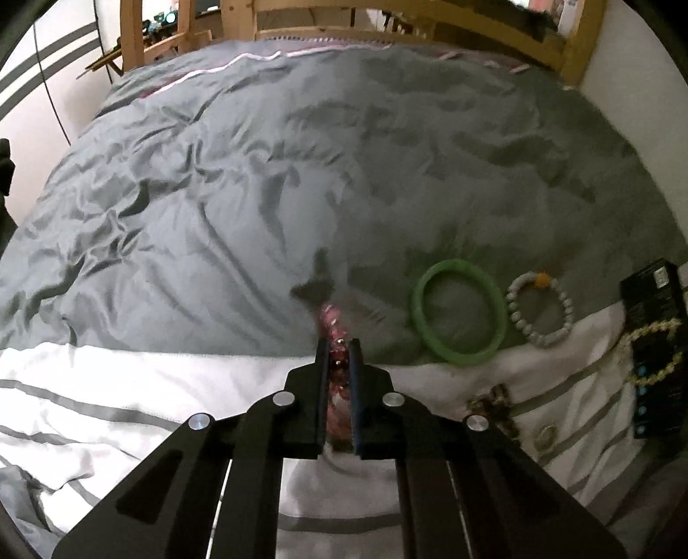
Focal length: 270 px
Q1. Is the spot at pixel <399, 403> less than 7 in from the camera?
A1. yep

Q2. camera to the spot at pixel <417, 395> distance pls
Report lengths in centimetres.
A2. The camera is 14.2 cm from the spot at pixel <417, 395>.

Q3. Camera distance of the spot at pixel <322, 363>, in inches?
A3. Somewhere near 3.9 in.

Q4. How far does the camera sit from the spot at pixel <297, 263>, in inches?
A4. Somewhere near 6.5 in.

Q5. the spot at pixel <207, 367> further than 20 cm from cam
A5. nope

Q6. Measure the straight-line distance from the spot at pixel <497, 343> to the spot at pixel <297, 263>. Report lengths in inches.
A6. My estimate is 5.7 in.

